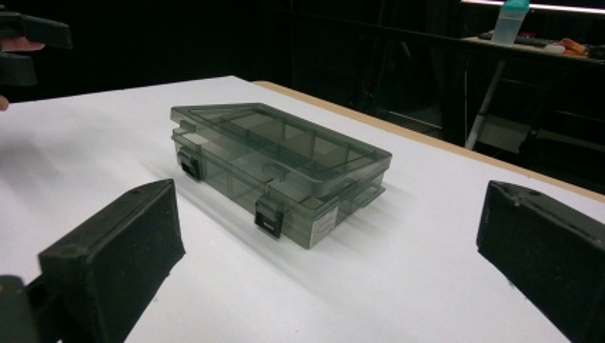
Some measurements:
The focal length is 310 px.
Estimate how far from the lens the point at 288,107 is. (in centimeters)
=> 56.2
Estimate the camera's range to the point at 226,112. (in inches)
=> 14.4
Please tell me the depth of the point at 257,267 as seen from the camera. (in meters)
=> 0.231
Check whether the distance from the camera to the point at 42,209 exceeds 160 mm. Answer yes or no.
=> yes
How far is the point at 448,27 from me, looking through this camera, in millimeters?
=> 1840
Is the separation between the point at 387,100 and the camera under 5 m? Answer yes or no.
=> yes
